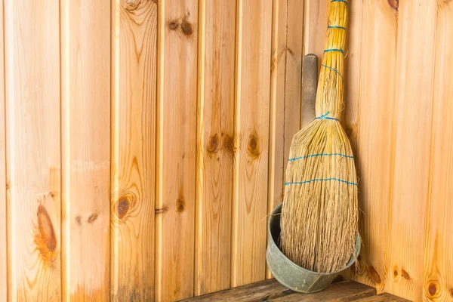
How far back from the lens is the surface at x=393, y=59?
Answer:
Around 180.4 cm.
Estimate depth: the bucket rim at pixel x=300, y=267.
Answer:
174.7 cm, roughly.
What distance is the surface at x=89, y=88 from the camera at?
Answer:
Approximately 161.0 cm.
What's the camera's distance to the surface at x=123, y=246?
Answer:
Its depth is about 168.4 cm.
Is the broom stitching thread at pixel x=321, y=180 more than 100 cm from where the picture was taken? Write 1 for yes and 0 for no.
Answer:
1
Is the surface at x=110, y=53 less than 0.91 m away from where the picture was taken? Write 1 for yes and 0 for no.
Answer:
0
